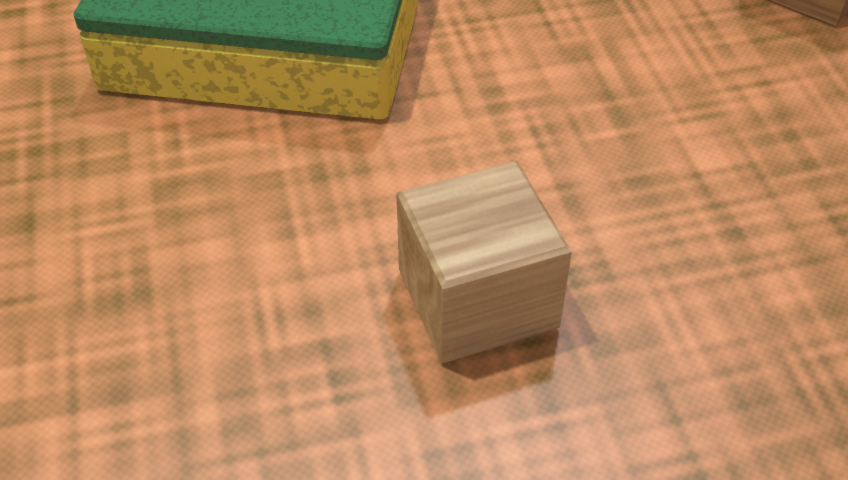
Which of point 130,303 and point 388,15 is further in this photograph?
point 388,15

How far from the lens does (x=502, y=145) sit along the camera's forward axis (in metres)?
0.297

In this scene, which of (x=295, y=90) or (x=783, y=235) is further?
(x=295, y=90)

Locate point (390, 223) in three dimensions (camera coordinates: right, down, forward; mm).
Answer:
(-9, -4, 278)

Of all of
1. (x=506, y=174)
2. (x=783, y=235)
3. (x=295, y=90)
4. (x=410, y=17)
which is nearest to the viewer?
(x=506, y=174)

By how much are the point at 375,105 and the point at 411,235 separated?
0.067 m

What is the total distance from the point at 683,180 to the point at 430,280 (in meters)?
0.090

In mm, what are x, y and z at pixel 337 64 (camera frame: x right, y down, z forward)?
(-23, -48, 288)

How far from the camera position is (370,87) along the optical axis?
0.292 m

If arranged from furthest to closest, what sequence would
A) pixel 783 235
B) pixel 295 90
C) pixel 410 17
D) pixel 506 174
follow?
pixel 410 17 → pixel 295 90 → pixel 783 235 → pixel 506 174

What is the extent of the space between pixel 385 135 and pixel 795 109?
11.8 cm

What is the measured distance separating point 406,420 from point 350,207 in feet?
0.219

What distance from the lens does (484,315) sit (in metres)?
0.239

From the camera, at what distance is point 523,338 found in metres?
0.252

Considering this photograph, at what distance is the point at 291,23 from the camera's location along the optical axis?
0.287m

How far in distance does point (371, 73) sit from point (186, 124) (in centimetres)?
5.7

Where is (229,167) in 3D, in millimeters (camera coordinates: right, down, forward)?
(-53, -20, 291)

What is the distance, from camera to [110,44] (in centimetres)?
29.5

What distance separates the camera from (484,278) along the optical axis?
0.751ft

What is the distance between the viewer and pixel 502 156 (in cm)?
29.4

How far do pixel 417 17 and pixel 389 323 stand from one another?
0.119m

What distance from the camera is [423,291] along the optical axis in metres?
0.245

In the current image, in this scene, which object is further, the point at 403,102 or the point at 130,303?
the point at 403,102
